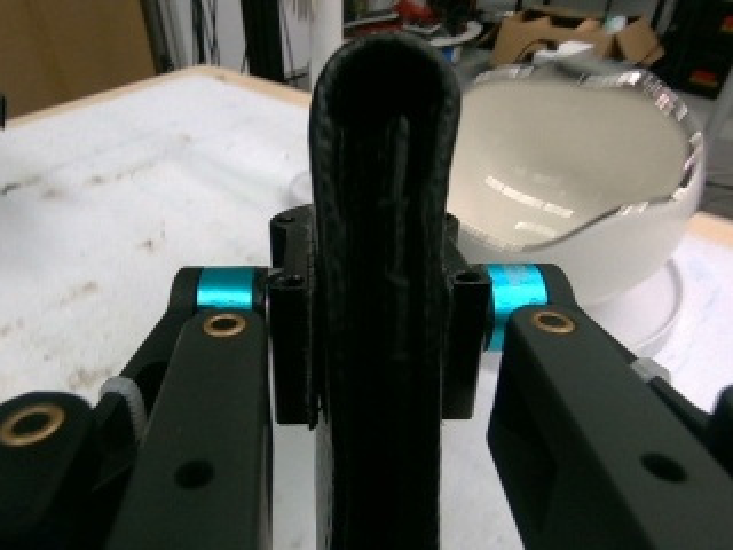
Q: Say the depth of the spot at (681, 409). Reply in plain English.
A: Estimated at 7.3 centimeters.
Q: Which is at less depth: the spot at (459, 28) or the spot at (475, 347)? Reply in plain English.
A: The spot at (475, 347), by the look of it.
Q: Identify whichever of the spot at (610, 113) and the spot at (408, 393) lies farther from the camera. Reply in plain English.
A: The spot at (610, 113) is more distant.
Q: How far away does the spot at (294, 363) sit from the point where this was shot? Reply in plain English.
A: Maybe 8.9 centimeters.
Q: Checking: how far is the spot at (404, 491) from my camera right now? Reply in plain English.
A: I'd say 7.8 centimeters.
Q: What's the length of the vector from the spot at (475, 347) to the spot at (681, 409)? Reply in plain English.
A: Straight line: 3.2 centimeters.
